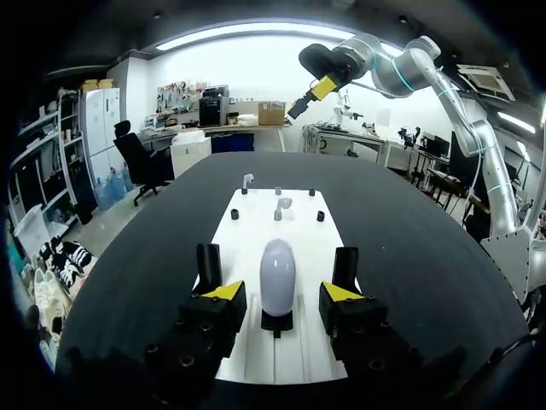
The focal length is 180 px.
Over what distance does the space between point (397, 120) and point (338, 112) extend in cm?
135.9

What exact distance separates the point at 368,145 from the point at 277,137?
1463mm

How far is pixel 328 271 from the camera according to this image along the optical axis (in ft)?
0.576

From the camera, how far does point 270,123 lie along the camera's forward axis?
86.88 inches

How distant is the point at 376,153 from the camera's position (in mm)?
2318

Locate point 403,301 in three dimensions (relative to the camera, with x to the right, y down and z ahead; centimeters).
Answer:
(12.3, 9.1, 14.3)

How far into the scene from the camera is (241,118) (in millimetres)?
2229

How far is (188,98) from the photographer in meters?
2.349

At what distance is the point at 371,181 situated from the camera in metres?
0.445

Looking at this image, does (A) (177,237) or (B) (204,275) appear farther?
(A) (177,237)

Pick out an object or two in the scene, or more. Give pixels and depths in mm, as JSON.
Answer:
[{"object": "white board", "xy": [300, 229], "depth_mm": 234}, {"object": "pale lilac earbud case", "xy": [277, 275], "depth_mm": 105}]

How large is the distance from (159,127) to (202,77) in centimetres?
122.9

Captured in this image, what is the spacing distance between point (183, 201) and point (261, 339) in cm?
28.4

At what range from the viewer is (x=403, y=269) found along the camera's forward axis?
0.601ft

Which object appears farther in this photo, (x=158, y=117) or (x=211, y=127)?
(x=158, y=117)

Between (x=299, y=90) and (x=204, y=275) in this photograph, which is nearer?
(x=204, y=275)

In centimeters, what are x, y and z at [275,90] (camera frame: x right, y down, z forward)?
(-15.4, -201.3, 239.6)

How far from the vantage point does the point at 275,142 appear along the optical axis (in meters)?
2.860
